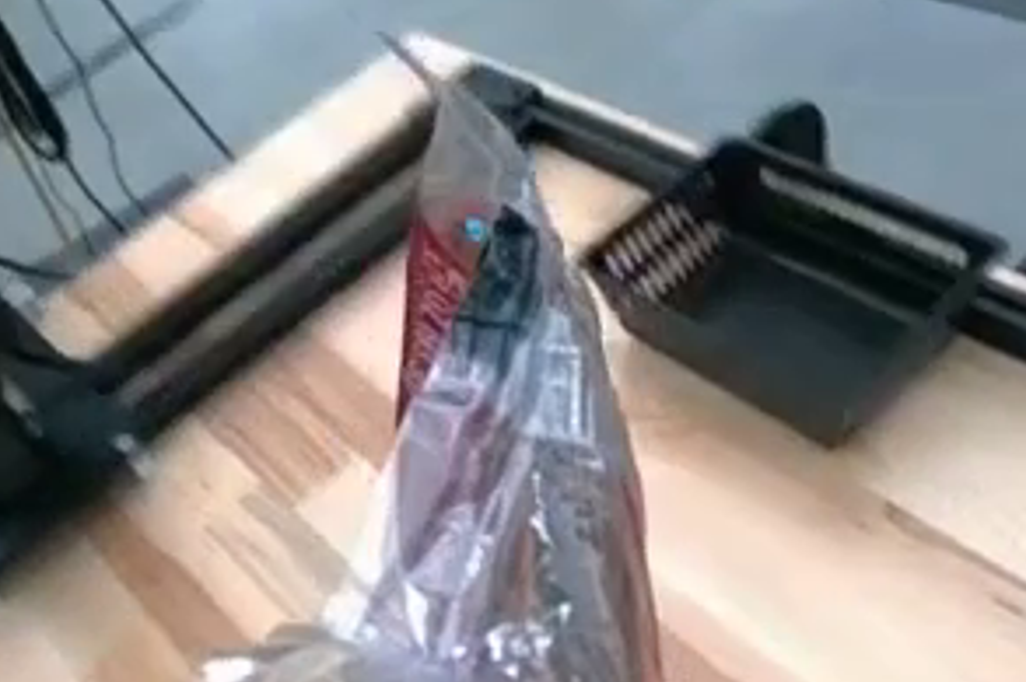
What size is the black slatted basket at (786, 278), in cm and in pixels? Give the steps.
True size ~ 15.5 cm
Edges: (655, 196), (932, 354)
Size in pixels = sqrt((932 - 655)**2 + (354 - 196)**2) = 319 px
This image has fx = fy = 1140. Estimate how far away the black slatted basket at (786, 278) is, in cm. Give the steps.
Distance from the camera = focal length * true size / size in pixels = 1140 * 15.5 / 319 = 55.4 cm
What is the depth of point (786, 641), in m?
0.454
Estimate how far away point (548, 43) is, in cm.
242.9
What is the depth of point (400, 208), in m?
0.677
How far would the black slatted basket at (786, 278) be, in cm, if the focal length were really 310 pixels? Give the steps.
Distance from the camera = focal length * true size / size in pixels = 310 * 15.5 / 319 = 15.1 cm
